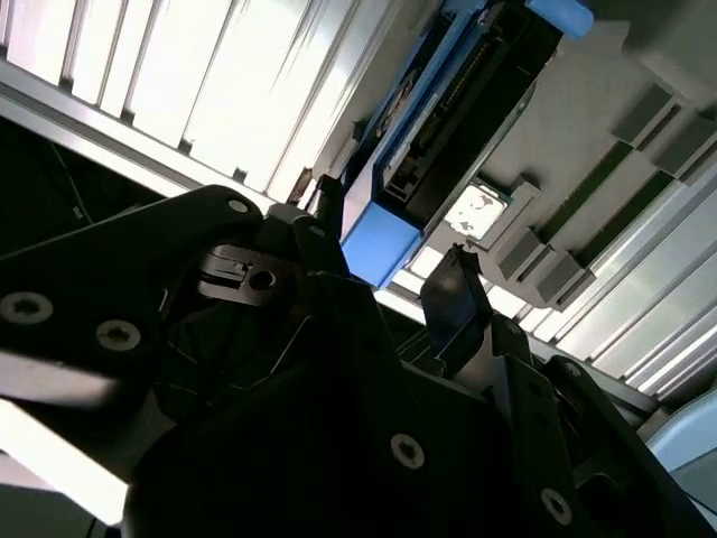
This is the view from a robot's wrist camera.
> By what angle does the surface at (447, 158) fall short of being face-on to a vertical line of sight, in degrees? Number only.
2
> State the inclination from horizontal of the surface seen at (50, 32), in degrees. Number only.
0
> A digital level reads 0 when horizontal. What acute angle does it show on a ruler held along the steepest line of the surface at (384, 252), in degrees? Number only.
1
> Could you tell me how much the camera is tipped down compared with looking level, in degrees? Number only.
60
